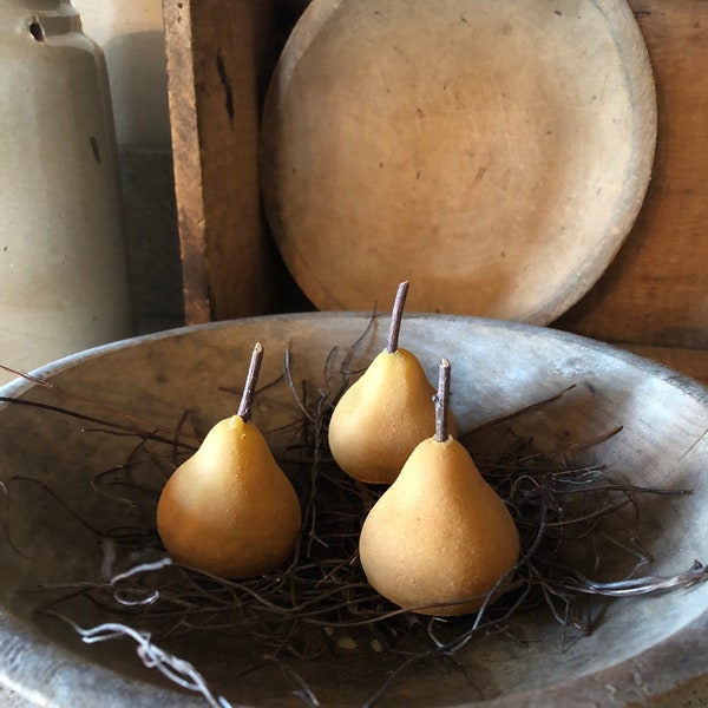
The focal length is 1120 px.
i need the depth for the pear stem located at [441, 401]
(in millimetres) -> 380 millimetres
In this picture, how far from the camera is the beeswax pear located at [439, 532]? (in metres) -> 0.381 metres
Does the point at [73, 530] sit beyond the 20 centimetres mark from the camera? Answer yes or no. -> Yes
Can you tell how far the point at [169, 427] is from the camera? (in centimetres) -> 47.9 centimetres
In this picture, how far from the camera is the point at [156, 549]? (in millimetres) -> 432 millimetres
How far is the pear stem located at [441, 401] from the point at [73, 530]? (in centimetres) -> 15.0 centimetres
